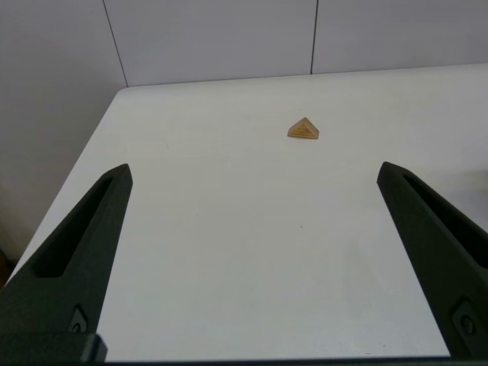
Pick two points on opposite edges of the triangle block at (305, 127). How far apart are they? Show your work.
Real size ≈ 3.9 cm
Opposite edges: (292, 126), (316, 129)
Apparent size = √((316 - 292)² + (129 - 126)²) = 24 px
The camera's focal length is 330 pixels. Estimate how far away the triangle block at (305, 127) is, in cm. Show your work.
Distance = focal length × real size / apparent size = 330 × 3.9 / 24 = 53.6 cm
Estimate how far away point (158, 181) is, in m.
0.459
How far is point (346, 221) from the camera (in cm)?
38.2
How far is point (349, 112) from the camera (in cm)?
57.3
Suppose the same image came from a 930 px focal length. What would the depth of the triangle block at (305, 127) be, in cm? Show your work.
Distance = focal length × real size / apparent size = 930 × 3.9 / 24 = 151.1 cm
